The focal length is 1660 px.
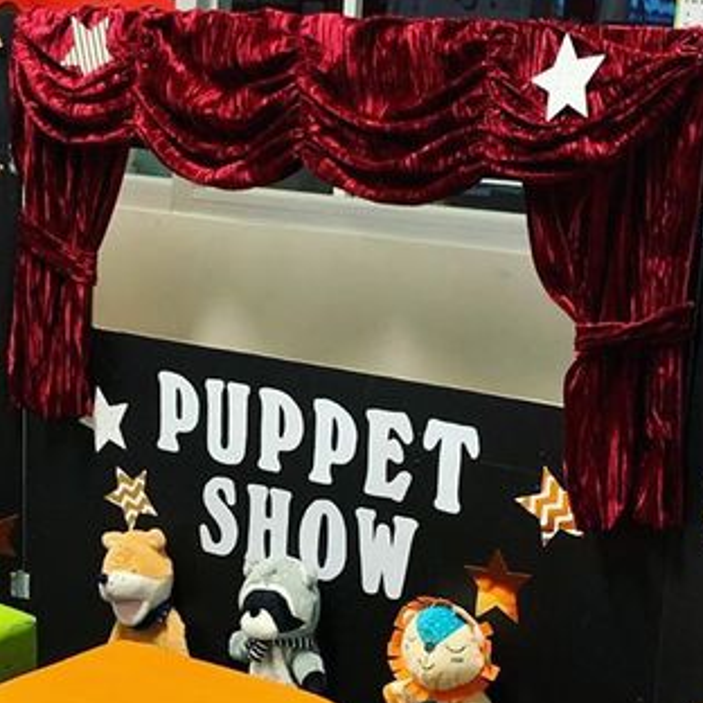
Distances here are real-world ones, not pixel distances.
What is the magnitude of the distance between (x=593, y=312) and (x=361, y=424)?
498 mm

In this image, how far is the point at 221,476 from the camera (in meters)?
3.07

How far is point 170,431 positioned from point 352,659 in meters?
0.55

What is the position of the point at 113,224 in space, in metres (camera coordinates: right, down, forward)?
(-0.50, -0.27, 3.50)

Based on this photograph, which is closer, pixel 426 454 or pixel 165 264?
pixel 426 454

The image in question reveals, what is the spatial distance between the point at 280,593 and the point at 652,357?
81 centimetres

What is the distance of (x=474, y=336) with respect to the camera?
308 cm

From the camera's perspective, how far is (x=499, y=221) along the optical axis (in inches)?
121

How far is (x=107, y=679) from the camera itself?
7.90ft

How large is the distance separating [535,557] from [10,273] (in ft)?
3.81

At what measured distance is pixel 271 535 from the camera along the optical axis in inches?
119

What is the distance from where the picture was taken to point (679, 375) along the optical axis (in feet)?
8.43

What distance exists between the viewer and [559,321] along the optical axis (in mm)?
2988

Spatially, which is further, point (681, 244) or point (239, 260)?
point (239, 260)

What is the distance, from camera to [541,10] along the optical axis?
3.11 m

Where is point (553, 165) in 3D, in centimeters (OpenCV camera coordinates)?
(31, -28, 258)

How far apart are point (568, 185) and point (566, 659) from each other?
783 mm

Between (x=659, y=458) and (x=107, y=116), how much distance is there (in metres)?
1.15

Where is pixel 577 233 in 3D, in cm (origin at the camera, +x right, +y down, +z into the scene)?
(35, -18, 263)

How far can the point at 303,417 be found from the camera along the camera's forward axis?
117 inches
